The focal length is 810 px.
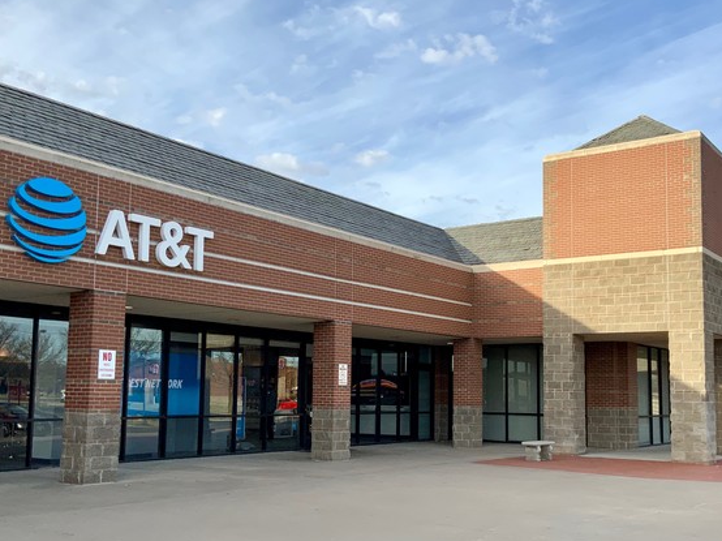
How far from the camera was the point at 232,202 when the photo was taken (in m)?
17.0

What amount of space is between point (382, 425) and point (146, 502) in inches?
588

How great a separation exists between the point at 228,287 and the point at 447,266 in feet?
29.4

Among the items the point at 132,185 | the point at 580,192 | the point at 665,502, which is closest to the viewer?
the point at 665,502

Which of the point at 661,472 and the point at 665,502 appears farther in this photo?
the point at 661,472

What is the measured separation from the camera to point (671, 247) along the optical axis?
2077cm

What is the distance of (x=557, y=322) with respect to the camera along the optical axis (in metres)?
22.6

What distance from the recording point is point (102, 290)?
14437 millimetres

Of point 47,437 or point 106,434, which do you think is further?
point 47,437

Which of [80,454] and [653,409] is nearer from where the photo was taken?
[80,454]

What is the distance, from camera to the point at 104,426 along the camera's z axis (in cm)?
1434

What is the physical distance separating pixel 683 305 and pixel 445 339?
24.9ft

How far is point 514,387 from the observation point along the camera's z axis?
2664 cm

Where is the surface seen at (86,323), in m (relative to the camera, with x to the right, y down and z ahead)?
(-4.79, 0.94, 14.37)

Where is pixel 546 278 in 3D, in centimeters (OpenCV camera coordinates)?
(534, 22, 2297)

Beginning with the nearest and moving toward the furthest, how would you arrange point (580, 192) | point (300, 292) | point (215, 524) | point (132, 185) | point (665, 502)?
point (215, 524), point (665, 502), point (132, 185), point (300, 292), point (580, 192)

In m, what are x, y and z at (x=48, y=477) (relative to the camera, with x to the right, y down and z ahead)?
(-5.77, 3.84, 15.08)

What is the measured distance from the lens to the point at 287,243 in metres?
18.4

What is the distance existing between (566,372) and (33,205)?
1461cm

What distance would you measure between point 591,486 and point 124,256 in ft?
31.3

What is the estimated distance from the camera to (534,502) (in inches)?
484

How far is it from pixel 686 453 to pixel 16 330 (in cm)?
1591

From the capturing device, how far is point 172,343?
19.6 m
